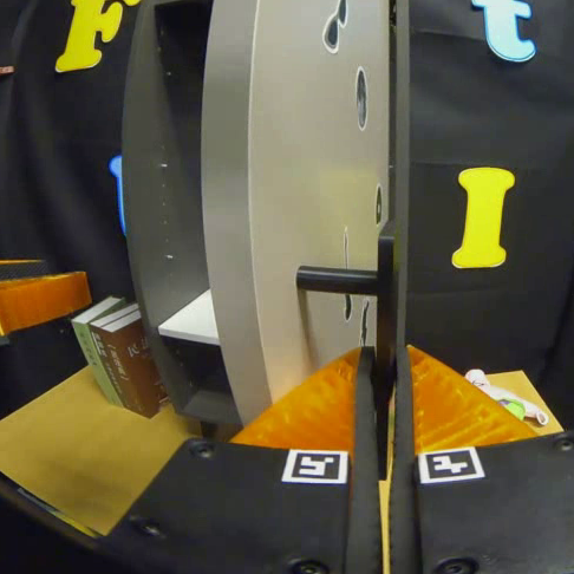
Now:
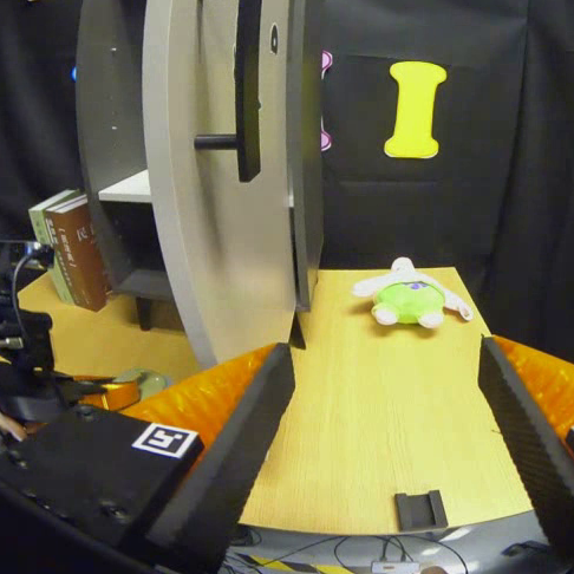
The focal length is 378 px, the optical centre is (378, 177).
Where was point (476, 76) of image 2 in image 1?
[543, 178]
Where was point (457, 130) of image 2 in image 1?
[524, 236]
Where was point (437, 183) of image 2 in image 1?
[503, 290]
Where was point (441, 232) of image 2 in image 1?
[505, 335]
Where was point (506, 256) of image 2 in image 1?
[568, 354]
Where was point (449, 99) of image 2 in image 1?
[517, 205]
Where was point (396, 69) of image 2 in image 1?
[465, 176]
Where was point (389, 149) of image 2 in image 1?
[457, 260]
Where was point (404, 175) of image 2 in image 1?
[471, 284]
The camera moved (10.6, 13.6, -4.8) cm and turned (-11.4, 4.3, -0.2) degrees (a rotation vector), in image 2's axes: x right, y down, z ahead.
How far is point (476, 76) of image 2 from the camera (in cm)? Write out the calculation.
Same point in image 1: (543, 178)
Lens distortion: too large to triangulate
Depth by eye ≈ 107.0 cm
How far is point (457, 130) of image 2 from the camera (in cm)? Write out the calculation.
Same point in image 1: (524, 236)
Lens distortion: too large to triangulate
Depth by eye ≈ 110.2 cm
